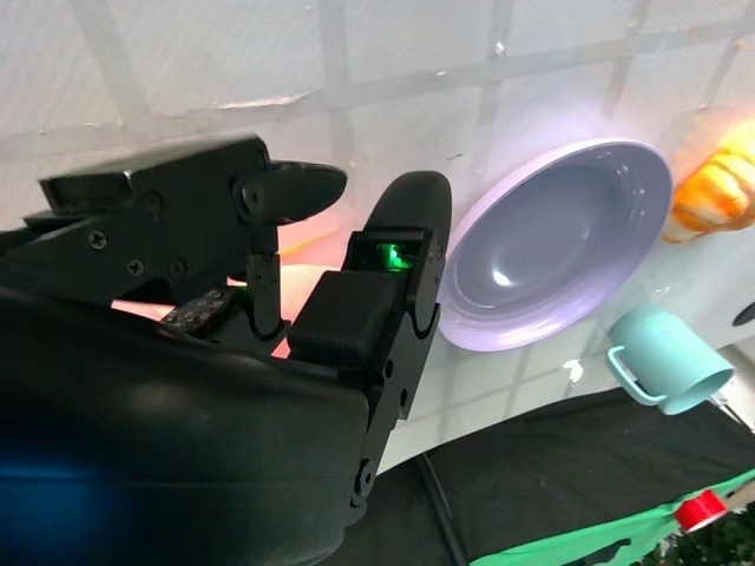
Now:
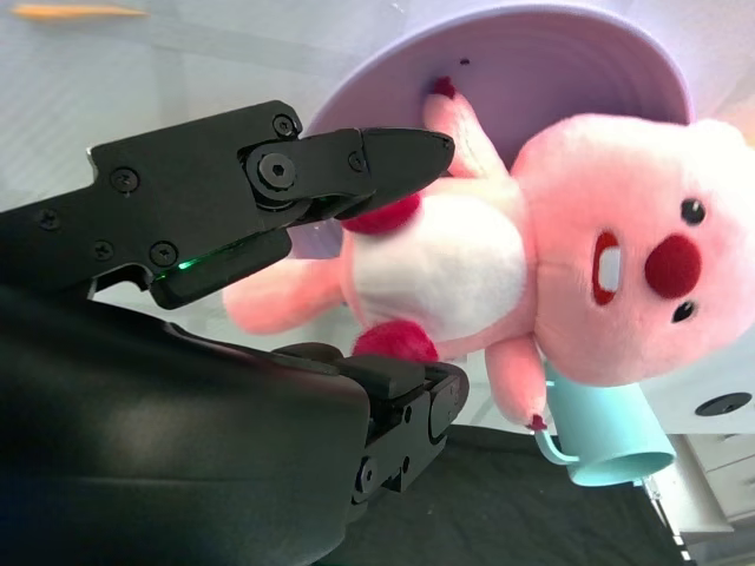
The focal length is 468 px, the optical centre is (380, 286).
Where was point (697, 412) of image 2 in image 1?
[734, 324]
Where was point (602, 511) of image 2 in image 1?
[682, 431]
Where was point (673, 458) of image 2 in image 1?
[733, 370]
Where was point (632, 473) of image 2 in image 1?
[707, 393]
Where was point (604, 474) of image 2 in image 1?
[687, 401]
